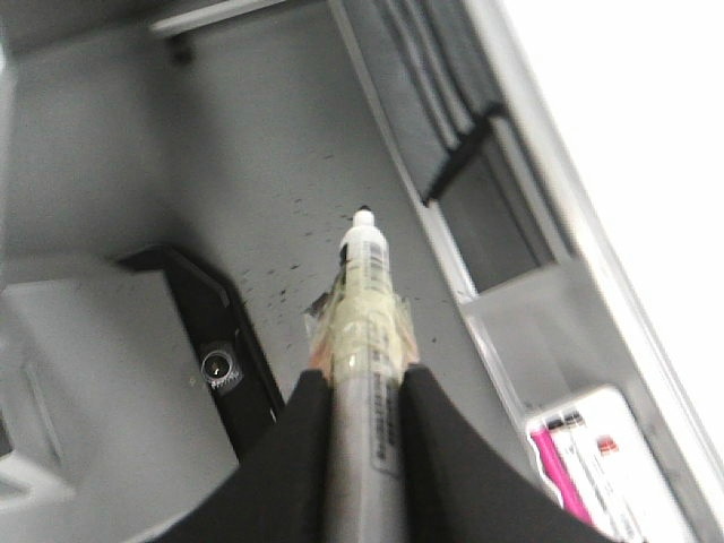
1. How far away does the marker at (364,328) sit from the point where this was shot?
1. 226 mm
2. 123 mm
2
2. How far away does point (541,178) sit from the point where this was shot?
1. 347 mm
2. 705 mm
1
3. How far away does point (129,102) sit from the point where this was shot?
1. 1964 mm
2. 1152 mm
2
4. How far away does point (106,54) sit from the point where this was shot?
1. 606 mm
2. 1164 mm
2
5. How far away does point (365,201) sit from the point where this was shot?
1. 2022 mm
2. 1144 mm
2
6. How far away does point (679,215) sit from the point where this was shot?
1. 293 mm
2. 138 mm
1
